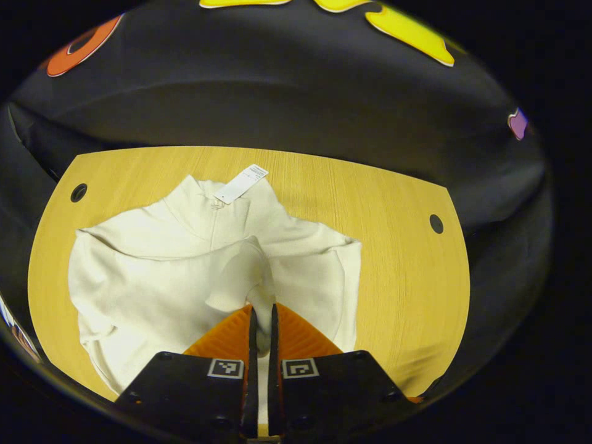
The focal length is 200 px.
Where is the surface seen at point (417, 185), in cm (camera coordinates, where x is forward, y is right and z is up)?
(40.5, 29.8, 10.1)

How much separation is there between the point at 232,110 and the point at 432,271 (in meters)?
0.47

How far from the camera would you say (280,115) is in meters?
0.24

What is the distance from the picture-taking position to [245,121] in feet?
0.83

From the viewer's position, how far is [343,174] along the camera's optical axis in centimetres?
37.3

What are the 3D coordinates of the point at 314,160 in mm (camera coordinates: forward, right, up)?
(371, 39, 138)

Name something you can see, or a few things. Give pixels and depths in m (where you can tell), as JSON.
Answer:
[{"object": "cream garment", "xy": [163, 278]}, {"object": "wooden worktop", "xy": [398, 259], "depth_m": 0.310}, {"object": "white tag", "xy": [242, 183]}]

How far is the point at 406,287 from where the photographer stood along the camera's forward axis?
0.940ft

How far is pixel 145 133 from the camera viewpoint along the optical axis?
240mm

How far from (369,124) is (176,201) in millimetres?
332

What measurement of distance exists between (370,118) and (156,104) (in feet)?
1.04

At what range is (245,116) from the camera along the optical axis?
241 mm

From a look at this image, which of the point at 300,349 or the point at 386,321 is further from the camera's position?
the point at 386,321

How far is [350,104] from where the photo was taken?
0.22 metres

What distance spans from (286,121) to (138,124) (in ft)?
0.84

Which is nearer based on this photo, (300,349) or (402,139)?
(300,349)

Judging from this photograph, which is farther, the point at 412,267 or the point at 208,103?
the point at 412,267

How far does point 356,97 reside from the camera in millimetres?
205
